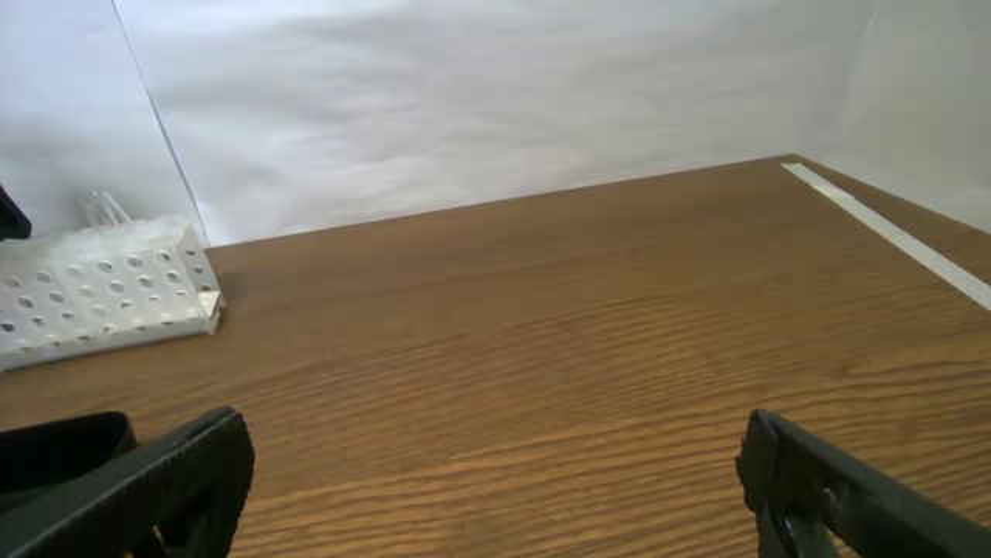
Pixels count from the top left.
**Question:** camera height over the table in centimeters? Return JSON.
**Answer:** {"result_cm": 25.4}

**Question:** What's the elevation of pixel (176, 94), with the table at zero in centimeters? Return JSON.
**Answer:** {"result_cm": 17.3}

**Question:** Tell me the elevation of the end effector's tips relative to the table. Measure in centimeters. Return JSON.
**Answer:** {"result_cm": 17.6}

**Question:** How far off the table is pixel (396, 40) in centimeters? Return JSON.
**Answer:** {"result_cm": 20.0}

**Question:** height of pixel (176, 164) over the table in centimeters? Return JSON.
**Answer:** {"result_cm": 10.3}

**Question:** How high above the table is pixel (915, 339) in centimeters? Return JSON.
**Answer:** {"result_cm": 0.0}

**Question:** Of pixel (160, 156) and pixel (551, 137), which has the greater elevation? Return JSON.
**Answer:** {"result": "pixel (160, 156)"}

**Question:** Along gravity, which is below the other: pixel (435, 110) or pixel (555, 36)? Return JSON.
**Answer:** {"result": "pixel (435, 110)"}

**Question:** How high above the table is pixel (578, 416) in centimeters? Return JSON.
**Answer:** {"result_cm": 0.0}

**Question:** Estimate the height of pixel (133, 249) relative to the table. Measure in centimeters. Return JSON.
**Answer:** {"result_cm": 8.6}

